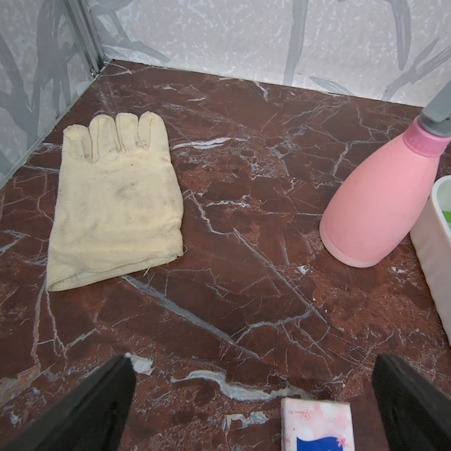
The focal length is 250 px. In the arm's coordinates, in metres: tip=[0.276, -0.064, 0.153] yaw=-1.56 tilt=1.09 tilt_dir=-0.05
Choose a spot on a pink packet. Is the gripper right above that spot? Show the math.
Pink packet: pixel (315, 421)
Going straight down, the gripper lands at: (233, 394)
Offset right in the image ≈ 0.060 m
Offset up in the image ≈ -0.018 m
Image right, in the arm's axes = (cos(yaw), sin(yaw)) = (cos(-1.56), sin(-1.56)) = (0.011, -1.000)
Image up, in the arm's axes = (-sin(yaw), cos(yaw)) = (1.000, 0.011)
Move = offset right * image right + offset up * image up = 0.060 * (0.011, -1.000) + (-0.018) * (1.000, 0.011) = (-0.017, -0.060) m
Goal = tip + move = (0.276, -0.064) + (-0.017, -0.060) = (0.259, -0.124) m
Length of the move = sqrt((-0.017)^2 + (-0.060)^2) = 0.062 m
Lined up (within 0.02 m)? 0.062 >= 0.02, so no
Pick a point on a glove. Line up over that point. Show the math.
Glove: pixel (120, 202)
Going straight down, the gripper lands at: (233, 394)
Offset right in the image ≈ -0.142 m
Offset up in the image ≈ 0.180 m
Image right, in the arm's axes = (cos(yaw), sin(yaw)) = (cos(-1.56), sin(-1.56)) = (0.011, -1.000)
Image up, in the arm's axes = (-sin(yaw), cos(yaw)) = (1.000, 0.011)
Move = offset right * image right + offset up * image up = -0.142 * (0.011, -1.000) + 0.180 * (1.000, 0.011) = (0.178, 0.144) m
Goal = tip + move = (0.276, -0.064) + (0.178, 0.144) = (0.454, 0.080) m
Length of the move = sqrt(0.178^2 + 0.144^2) = 0.229 m
Lined up before moving (within 0.02 m)? 0.229 >= 0.02, so no
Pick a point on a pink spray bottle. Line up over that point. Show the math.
Pink spray bottle: pixel (375, 205)
Going straight down, the gripper lands at: (233, 394)
Offset right in the image ≈ 0.117 m
Offset up in the image ≈ 0.130 m
Image right, in the arm's axes = (cos(yaw), sin(yaw)) = (cos(-1.56), sin(-1.56)) = (0.011, -1.000)
Image up, in the arm's axes = (-sin(yaw), cos(yaw)) = (1.000, 0.011)
Move = offset right * image right + offset up * image up = 0.117 * (0.011, -1.000) + 0.130 * (1.000, 0.011) = (0.131, -0.116) m
Goal = tip + move = (0.276, -0.064) + (0.131, -0.116) = (0.407, -0.180) m
Length of the move = sqrt(0.131^2 + (-0.116)^2) = 0.175 m
Lined up before moving (within 0.02 m)? 0.175 >= 0.02, so no
